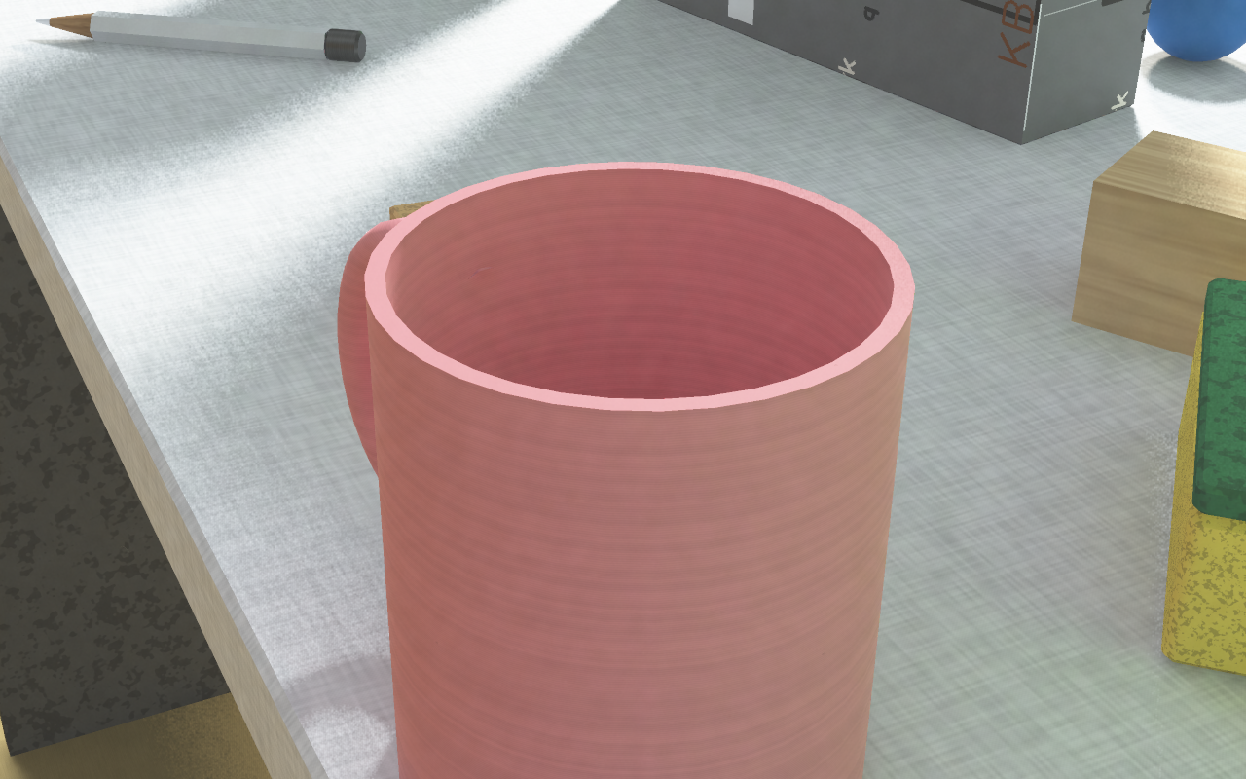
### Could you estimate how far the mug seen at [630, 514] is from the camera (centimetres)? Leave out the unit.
23.4

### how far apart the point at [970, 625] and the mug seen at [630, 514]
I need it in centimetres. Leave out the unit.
12.4

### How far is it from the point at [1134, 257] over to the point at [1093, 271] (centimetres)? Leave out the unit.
1.1

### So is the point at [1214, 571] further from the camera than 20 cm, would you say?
Yes

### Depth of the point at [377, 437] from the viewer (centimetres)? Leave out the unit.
26.2

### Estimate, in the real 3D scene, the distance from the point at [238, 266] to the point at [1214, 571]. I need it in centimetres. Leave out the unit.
26.2

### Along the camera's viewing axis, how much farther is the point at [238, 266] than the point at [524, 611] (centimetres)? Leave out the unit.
21.7

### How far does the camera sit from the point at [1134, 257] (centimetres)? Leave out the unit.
42.5

